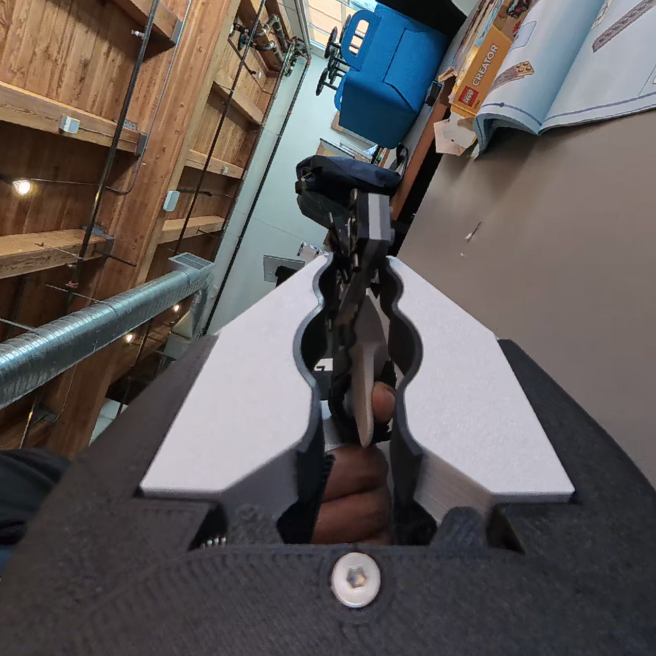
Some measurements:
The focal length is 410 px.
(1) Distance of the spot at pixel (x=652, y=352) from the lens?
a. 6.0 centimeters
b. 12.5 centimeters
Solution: b
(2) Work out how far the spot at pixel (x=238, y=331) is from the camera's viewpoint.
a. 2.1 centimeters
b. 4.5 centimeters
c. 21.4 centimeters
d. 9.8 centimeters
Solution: d
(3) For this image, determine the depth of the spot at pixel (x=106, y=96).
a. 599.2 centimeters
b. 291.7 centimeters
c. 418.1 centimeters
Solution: c
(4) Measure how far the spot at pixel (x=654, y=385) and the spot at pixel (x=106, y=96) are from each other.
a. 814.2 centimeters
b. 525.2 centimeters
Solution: b
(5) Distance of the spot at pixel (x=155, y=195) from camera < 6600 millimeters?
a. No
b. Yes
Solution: b
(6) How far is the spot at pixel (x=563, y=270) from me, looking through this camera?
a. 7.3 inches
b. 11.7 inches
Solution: a
